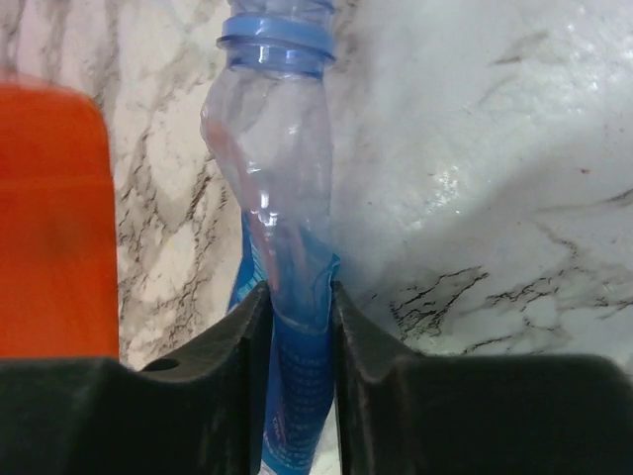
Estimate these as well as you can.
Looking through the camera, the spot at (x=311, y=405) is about 0.132 meters away.
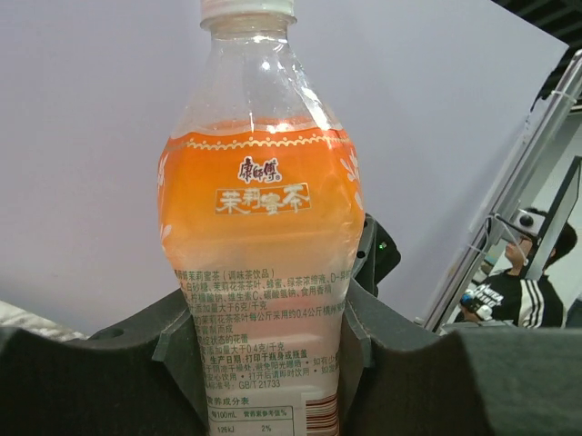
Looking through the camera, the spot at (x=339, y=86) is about 0.681 meters away.
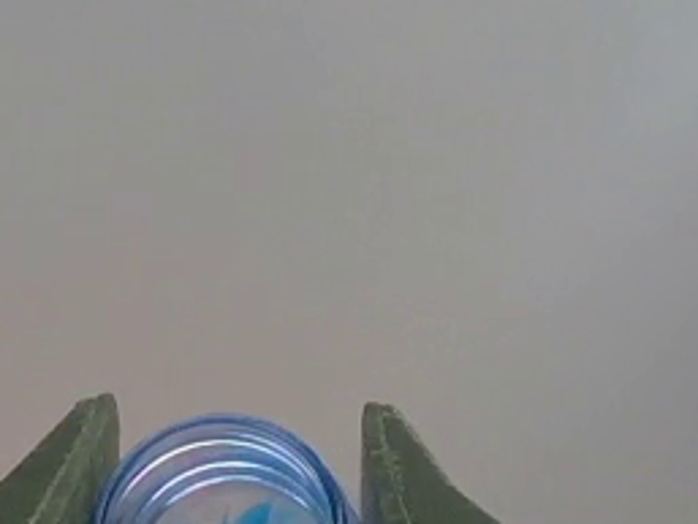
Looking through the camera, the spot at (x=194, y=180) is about 0.620 meters away.
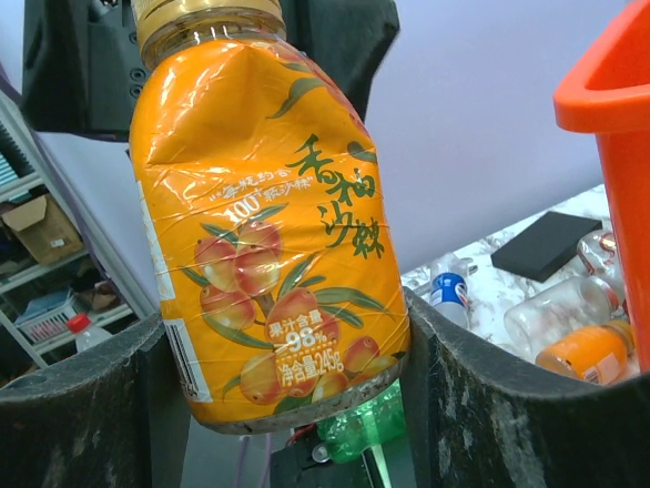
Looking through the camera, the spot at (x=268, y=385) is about 0.090 meters away.
